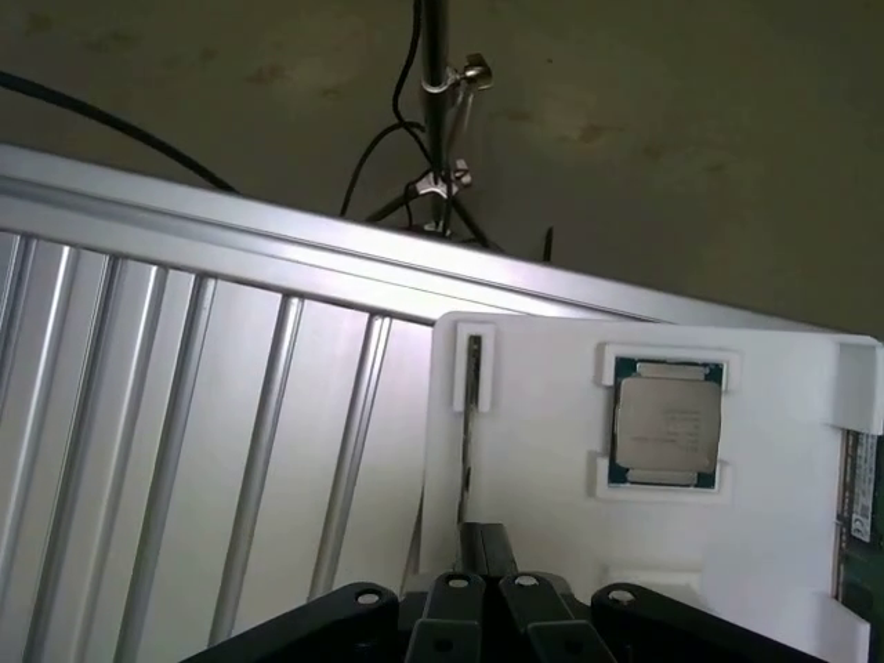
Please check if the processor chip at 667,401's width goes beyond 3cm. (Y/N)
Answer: Y
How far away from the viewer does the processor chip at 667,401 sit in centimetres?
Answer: Roughly 22.1cm.
